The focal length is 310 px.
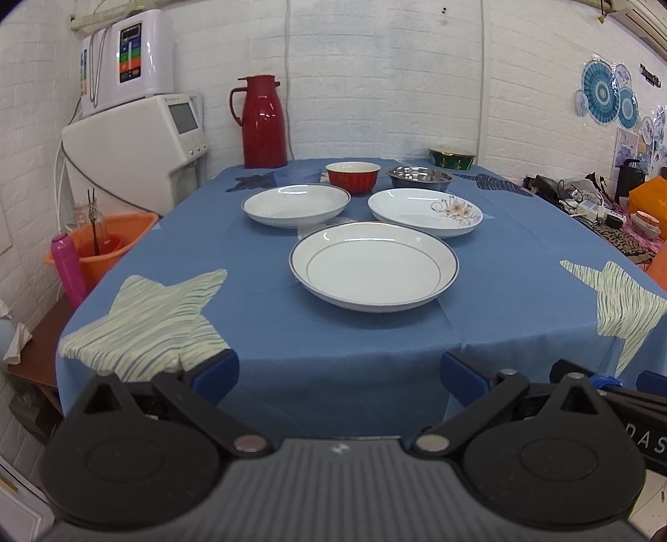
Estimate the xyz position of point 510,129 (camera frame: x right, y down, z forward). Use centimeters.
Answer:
(62.9, -56.2, 95.7)

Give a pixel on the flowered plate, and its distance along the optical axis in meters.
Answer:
(425,210), 0.510 meters

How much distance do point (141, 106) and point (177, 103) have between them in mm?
121

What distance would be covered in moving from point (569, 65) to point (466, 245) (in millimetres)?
1193

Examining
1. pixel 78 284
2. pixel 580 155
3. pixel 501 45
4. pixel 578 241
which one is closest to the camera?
pixel 578 241

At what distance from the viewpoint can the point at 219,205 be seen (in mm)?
571

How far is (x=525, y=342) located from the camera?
0.254m

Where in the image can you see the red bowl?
[353, 176]

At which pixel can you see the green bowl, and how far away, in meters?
[452,158], 0.859 meters

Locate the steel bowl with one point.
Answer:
[419, 176]

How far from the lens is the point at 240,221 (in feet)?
1.612

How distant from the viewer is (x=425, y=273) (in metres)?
0.330

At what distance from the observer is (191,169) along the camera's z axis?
0.899 m

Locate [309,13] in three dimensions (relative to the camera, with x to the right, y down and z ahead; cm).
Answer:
(-11.3, -83.8, 71.8)

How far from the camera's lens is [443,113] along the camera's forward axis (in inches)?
36.54

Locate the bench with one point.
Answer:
(375,358)

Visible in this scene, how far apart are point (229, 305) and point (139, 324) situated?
0.332 feet

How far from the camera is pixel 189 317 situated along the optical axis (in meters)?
0.278

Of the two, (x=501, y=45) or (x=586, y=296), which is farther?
(x=501, y=45)

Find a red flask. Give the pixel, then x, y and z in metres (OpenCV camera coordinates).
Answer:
[263,121], at (-0.236, -0.455, 0.806)

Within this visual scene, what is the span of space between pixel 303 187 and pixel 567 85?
3.985 ft

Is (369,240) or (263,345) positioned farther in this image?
(369,240)

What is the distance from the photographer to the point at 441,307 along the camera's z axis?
0.962 ft
